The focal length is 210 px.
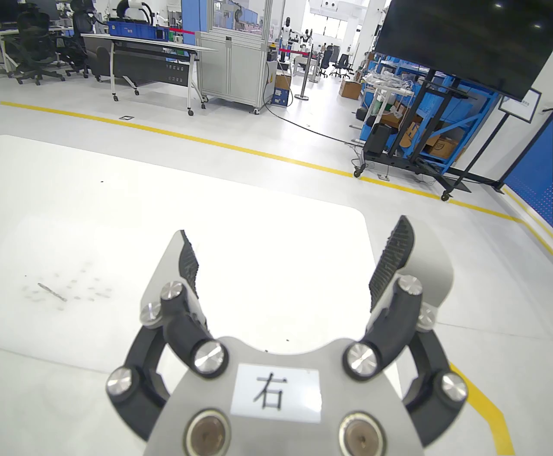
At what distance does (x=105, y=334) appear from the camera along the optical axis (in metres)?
0.232

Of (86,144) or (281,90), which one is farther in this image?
(281,90)

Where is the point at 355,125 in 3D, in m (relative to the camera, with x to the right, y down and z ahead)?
(1.402, -1.675, 3.657)

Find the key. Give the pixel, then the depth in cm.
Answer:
(52, 291), 25.1 cm

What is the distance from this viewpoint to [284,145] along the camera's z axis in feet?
8.217

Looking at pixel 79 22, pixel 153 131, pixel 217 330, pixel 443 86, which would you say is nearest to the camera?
pixel 217 330

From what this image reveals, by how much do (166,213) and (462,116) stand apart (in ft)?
9.845

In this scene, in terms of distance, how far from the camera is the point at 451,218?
169.8 cm

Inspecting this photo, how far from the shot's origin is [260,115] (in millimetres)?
3213

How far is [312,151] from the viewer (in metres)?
2.497

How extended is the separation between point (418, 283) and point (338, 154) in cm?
269.4

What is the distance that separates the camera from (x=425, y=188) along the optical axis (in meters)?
2.098

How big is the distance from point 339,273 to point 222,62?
11.796 feet

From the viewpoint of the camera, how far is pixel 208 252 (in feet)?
1.102

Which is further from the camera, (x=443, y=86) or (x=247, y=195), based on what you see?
(x=443, y=86)

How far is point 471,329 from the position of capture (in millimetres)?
1007

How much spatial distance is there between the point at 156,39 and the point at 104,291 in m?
3.483

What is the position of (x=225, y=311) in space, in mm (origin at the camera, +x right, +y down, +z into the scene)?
(-68, 125, 276)
